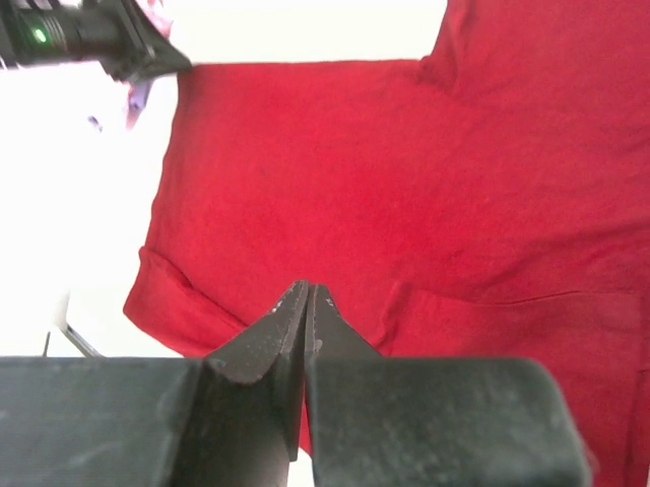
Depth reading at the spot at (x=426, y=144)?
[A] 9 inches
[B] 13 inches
[B]
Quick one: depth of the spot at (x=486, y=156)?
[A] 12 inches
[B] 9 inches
[A]
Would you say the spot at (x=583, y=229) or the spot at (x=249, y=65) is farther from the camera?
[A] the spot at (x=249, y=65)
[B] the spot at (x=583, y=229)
[A]
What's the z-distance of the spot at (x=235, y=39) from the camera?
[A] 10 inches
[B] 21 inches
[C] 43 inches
[B]
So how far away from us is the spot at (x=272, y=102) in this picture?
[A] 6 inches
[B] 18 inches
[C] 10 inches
[B]
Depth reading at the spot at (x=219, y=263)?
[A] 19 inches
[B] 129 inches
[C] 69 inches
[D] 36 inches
[A]
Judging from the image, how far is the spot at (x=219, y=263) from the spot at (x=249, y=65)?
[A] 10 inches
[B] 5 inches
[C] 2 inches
[A]
